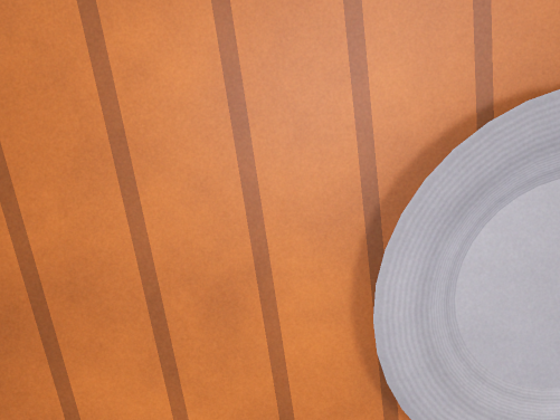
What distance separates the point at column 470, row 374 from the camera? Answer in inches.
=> 9.3in
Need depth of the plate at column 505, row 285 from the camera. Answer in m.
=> 0.229m
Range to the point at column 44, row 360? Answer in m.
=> 0.224m
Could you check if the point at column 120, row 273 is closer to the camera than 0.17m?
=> no
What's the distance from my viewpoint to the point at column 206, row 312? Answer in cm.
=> 22.4cm
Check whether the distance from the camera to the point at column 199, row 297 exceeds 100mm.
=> yes
